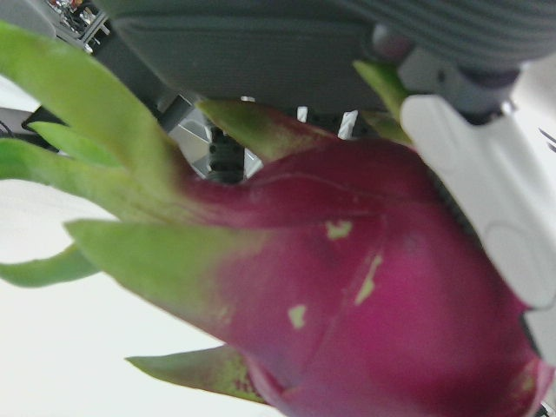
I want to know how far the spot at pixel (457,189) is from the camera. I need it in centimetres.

Approximately 7.6 cm.

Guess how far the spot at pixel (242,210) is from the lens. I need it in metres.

Around 0.100 m.

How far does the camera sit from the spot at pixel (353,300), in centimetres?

About 8.7 cm.

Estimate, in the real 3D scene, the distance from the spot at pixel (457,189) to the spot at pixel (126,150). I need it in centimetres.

~8.0 cm

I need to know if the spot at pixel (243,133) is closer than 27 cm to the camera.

yes

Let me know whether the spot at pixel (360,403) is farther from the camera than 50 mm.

yes

